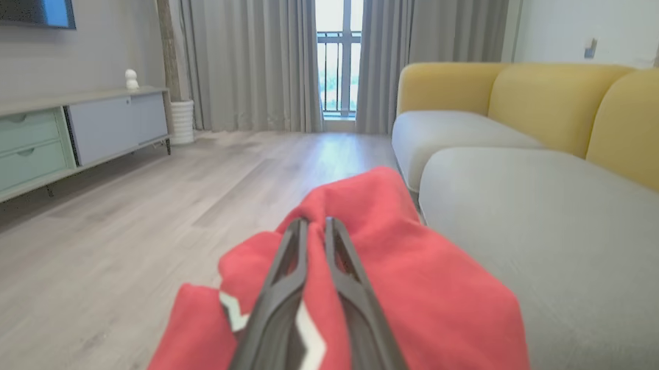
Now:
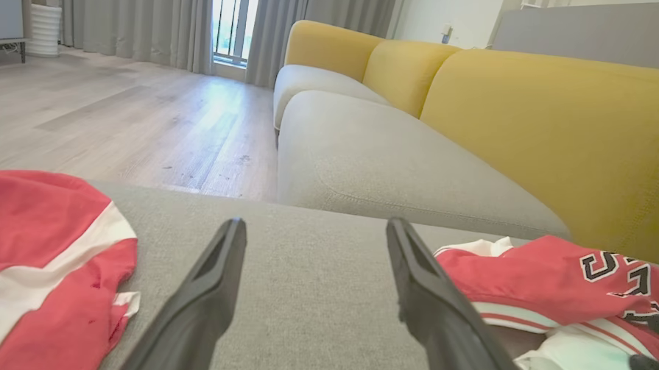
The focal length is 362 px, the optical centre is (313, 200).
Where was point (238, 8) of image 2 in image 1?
[341, 64]
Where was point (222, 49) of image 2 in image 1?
[331, 105]
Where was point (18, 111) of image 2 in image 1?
[175, 209]
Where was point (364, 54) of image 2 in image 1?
[486, 85]
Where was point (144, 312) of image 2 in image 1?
out of view
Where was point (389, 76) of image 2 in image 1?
[527, 108]
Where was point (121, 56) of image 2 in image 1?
[243, 129]
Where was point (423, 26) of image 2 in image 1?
[552, 43]
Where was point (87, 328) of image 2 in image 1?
out of view
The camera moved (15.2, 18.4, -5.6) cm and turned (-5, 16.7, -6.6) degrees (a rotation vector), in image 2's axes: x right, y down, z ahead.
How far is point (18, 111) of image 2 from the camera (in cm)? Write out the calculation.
Same point in image 1: (175, 209)
Lens distortion: too large to triangulate
Estimated depth ≈ 151.7 cm
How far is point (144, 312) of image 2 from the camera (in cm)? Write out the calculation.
Same point in image 1: out of view, so can't triangulate
Estimated depth ≈ 22.8 cm
